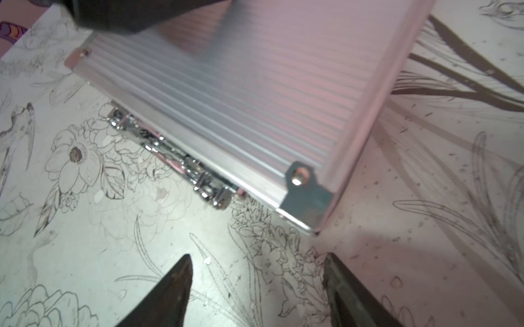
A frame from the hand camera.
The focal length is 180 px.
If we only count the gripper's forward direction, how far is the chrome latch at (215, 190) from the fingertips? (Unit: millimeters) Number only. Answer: 43
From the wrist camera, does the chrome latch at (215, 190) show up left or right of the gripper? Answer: left
